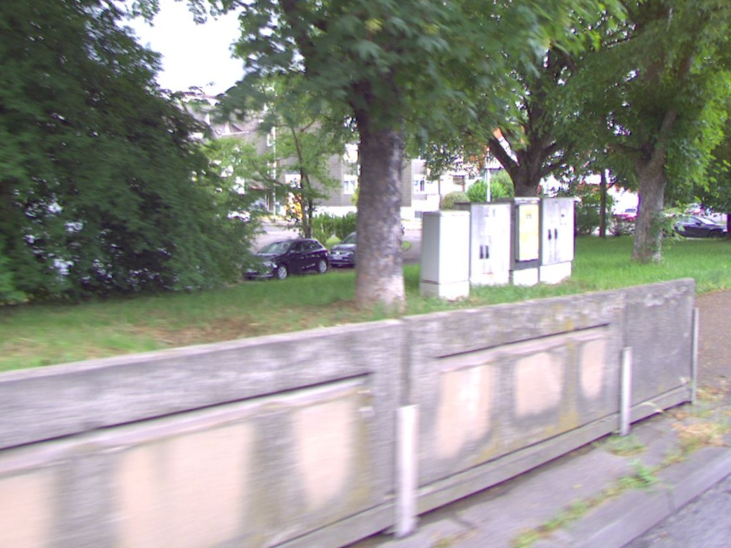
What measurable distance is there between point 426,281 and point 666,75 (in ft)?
28.3

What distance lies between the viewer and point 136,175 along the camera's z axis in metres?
8.82

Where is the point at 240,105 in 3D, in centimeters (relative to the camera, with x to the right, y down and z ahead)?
(-102, -132, 550)

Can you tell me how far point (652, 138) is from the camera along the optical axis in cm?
1560

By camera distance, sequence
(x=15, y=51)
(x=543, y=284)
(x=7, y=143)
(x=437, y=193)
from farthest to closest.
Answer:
(x=437, y=193), (x=543, y=284), (x=15, y=51), (x=7, y=143)

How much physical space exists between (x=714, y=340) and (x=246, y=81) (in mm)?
5597

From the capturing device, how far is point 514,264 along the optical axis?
1124 centimetres

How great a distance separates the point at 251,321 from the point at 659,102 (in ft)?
37.2

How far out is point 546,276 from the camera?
1207 cm

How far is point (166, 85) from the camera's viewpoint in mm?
11435

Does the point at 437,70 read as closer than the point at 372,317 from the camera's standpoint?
Yes

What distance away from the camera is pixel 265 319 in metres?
7.07

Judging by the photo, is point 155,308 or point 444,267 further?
point 444,267

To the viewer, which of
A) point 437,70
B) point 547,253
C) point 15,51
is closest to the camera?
point 437,70

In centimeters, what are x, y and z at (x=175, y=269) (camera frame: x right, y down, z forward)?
(-277, -6, 988)

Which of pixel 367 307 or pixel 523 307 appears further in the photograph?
pixel 523 307

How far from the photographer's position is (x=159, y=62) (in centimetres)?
1191

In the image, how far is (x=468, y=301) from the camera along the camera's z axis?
8.77 meters

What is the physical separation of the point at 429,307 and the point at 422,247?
141cm

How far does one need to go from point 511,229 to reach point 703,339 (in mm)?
3711

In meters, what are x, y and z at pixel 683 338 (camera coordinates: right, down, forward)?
(3.40, 0.65, 7.98)

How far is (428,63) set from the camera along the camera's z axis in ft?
17.9

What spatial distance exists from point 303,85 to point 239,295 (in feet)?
13.9
